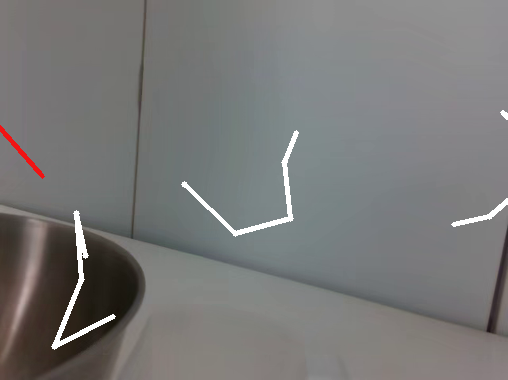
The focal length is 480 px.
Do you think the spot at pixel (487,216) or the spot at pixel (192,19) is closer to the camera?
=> spot at pixel (487,216)
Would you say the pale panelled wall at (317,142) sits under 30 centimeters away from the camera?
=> no
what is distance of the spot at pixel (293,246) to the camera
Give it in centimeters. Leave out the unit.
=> 52.9
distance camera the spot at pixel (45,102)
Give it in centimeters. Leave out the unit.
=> 63.8
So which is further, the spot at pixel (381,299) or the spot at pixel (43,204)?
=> spot at pixel (43,204)
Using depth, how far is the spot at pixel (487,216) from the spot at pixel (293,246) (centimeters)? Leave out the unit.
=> 19.4
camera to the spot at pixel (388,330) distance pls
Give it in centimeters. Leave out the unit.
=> 43.7
